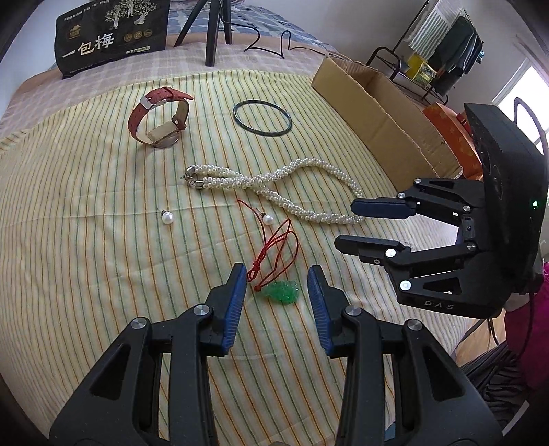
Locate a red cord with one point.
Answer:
(258, 266)

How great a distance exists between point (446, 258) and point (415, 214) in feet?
0.187

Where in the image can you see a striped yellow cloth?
[69,240]

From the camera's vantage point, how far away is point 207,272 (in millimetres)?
135

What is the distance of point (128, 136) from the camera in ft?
0.527

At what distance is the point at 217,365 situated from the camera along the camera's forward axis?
0.359 feet

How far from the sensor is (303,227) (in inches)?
6.87

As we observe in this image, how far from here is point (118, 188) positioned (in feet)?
0.451

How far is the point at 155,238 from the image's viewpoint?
0.436 feet

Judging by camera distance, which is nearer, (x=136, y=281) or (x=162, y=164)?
(x=136, y=281)

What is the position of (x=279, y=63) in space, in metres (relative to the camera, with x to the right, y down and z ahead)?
(0.007, -0.293, 0.328)

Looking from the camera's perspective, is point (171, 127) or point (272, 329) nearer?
point (272, 329)

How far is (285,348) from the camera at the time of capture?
0.127m

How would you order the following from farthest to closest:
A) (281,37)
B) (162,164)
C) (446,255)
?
(281,37) → (162,164) → (446,255)

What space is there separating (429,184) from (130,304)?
255mm

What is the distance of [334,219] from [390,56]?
215.6 cm

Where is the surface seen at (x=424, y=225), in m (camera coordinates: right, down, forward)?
(0.201, 0.012, 0.234)

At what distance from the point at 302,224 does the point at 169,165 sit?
0.410 ft

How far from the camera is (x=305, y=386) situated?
0.382 ft
